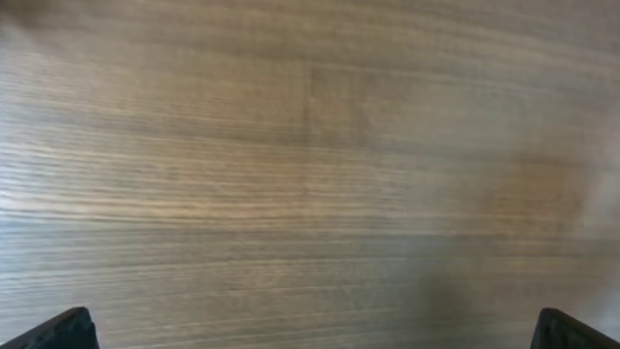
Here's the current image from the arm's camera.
Does the gap between the lens and the point at <495, 56> exceed 190 millimetres?
Options: No | Yes
-> Yes
If I'm looking through this camera, how far away is the point at <516, 46>?
Options: 338 millimetres | 615 millimetres
-> 338 millimetres
What distance is the point at <469, 282> from the camera at?
Options: 171 millimetres | 295 millimetres
-> 295 millimetres
The point at <369, 270> is how far from the camera?
Options: 274 millimetres | 63 millimetres | 131 millimetres
-> 274 millimetres
Find the distance between the point at <481, 42> and the camera.
Options: 520 millimetres | 327 millimetres | 826 millimetres | 1312 millimetres
-> 327 millimetres
how far away is the point at <553, 256> from the camera in this shot
Options: 200 millimetres | 321 millimetres
-> 321 millimetres
